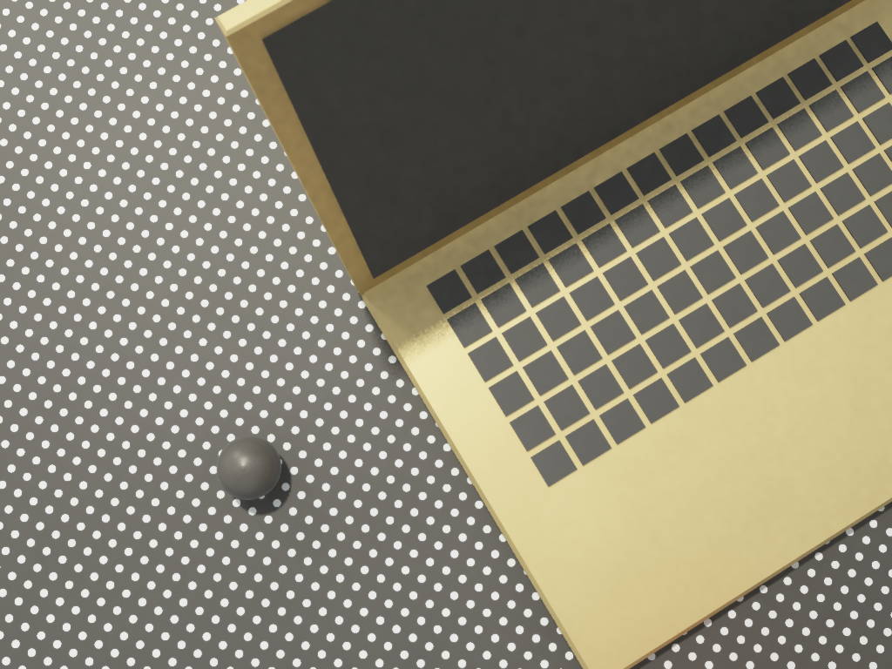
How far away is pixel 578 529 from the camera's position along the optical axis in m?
0.44

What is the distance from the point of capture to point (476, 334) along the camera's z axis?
17.88 inches

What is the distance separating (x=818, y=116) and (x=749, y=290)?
3.74 inches

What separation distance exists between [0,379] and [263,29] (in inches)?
10.53

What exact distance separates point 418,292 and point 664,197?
0.13m

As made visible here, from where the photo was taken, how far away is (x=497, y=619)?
448mm

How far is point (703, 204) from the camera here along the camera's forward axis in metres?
0.46

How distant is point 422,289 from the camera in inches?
18.03

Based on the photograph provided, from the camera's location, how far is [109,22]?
0.49m

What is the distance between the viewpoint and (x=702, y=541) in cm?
44.3

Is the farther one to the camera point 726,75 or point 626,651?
point 726,75

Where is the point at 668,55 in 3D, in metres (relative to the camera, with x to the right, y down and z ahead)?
(0.098, -0.123, 0.420)

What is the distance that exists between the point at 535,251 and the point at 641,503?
129 mm

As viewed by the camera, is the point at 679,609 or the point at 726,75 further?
the point at 726,75

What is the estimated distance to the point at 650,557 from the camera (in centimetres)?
44.1

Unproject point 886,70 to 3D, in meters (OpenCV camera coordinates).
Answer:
(0.219, -0.131, 0.475)

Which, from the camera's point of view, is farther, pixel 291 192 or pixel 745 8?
pixel 291 192

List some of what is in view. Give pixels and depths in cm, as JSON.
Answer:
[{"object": "ball", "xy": [248, 468], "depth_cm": 42.8}]
